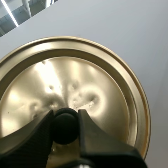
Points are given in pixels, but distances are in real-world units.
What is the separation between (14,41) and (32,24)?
0.064 m

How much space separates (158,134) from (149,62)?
0.287 meters

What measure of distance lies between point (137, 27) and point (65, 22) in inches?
9.50

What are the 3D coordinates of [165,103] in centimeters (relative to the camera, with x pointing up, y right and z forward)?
(-7.5, 31.0, 52.3)

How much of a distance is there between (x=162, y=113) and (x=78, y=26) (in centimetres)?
44.3

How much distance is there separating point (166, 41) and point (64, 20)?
0.371m

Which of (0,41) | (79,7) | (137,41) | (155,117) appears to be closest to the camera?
(0,41)

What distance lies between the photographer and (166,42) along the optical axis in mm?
490

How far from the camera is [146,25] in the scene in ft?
1.506

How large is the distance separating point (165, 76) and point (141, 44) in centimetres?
15.7

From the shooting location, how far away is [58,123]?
4.58 inches

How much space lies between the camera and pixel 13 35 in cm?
34.7

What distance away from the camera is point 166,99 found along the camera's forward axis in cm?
52.2

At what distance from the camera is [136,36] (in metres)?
0.453

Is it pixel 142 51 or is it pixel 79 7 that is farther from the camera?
pixel 142 51

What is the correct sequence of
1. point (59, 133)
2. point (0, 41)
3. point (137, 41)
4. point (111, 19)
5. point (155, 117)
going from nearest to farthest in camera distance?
1. point (59, 133)
2. point (0, 41)
3. point (111, 19)
4. point (137, 41)
5. point (155, 117)

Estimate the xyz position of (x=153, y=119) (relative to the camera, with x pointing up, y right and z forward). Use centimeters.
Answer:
(-13.6, 26.5, 51.8)

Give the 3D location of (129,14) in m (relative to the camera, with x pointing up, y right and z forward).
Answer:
(0.223, 0.147, 0.436)

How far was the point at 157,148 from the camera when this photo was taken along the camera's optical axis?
0.543 m

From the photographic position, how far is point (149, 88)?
1.617 feet

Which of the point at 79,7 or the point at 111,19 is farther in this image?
the point at 111,19

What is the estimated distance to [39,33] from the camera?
364mm

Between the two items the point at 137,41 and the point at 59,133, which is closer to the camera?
the point at 59,133
